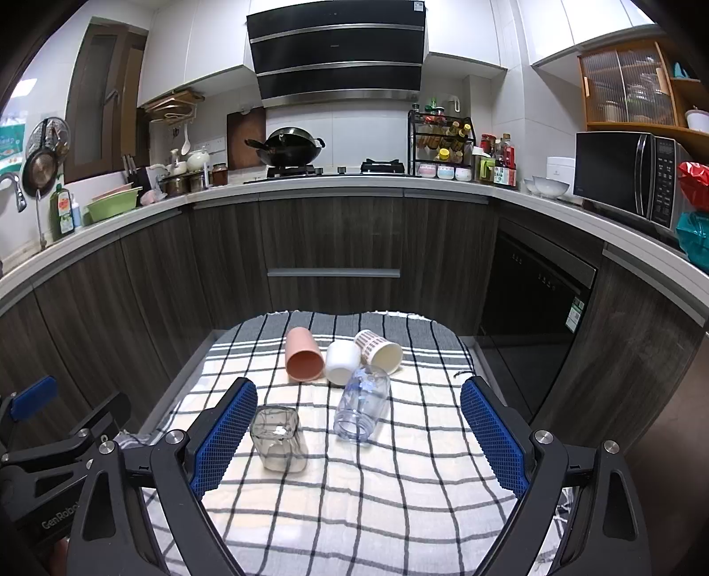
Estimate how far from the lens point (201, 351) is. 49.4 inches.
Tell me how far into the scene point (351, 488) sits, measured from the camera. 12.4 inches.
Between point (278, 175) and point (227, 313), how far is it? 29.7 inches.
